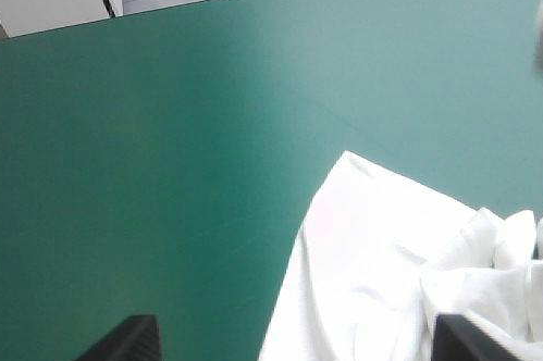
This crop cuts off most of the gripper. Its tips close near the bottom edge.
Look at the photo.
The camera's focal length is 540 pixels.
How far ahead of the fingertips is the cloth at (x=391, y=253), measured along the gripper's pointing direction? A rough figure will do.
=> About 23cm.
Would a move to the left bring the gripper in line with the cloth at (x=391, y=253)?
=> Nope.
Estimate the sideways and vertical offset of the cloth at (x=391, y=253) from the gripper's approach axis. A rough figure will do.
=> Right: 7cm, then down: 9cm.
